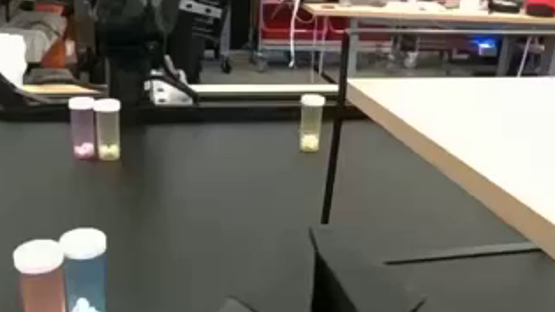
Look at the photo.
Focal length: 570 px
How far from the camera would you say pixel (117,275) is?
Pixel (117,275) sits about 41.0 centimeters away.
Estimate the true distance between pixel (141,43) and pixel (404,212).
About 38.1 centimeters, straight-line.
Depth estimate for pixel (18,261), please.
30.9 centimeters or so.
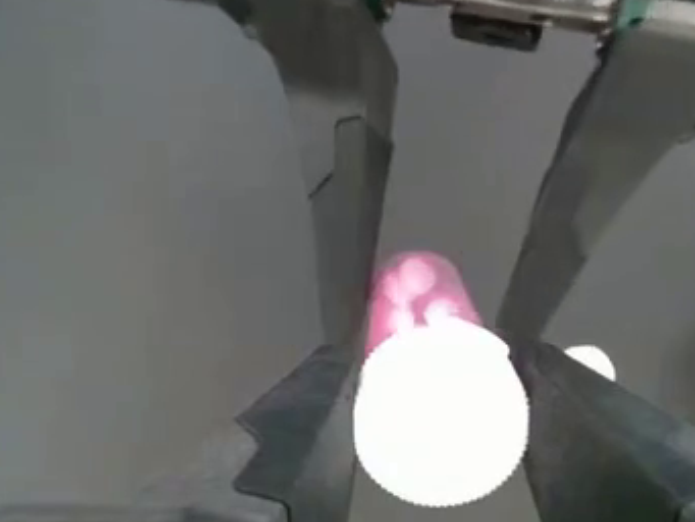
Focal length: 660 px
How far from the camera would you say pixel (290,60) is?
Pixel (290,60) sits about 12.7 centimeters away.
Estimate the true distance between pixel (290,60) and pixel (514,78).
About 27.8 centimeters, straight-line.
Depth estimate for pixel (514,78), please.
37.4 centimeters or so.
